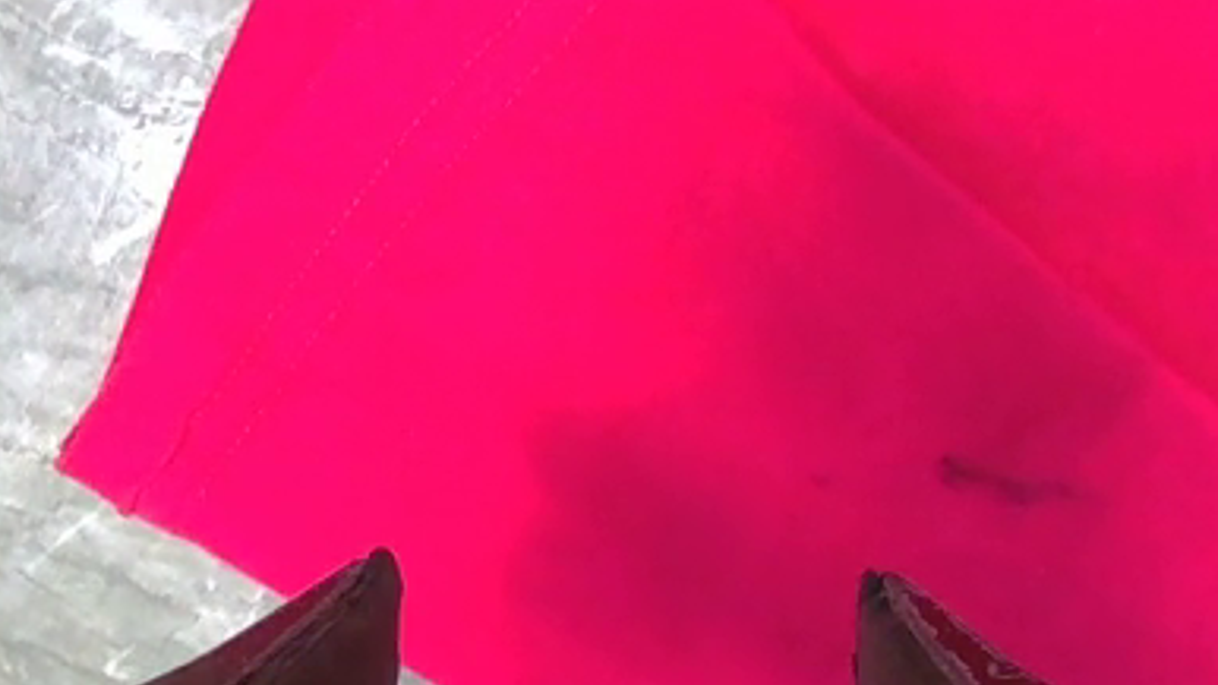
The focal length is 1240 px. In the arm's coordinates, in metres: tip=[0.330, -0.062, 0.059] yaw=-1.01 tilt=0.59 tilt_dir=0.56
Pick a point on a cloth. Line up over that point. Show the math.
Cloth: pixel (1046, 153)
Going straight down, the gripper lands at: (640, 470)
Error right in the picture ~ 0.059 m
Error up in the picture ~ 0.049 m
Picture right, in the arm's axes = (cos(yaw), sin(yaw)) = (cos(-1.01), sin(-1.01)) = (0.532, -0.847)
Picture up, in the arm's axes = (-sin(yaw), cos(yaw)) = (0.847, 0.532)
Move = error right * picture right + error up * picture up = 0.059 * (0.532, -0.847) + 0.049 * (0.847, 0.532) = (0.073, -0.024) m
Goal = tip + move = (0.330, -0.062) + (0.073, -0.024) = (0.403, -0.086) m
Length of the move = sqrt(0.073**2 + (-0.024)**2) = 0.077 m
Already lined up (within 0.02 m)? 0.077 >= 0.02, so no
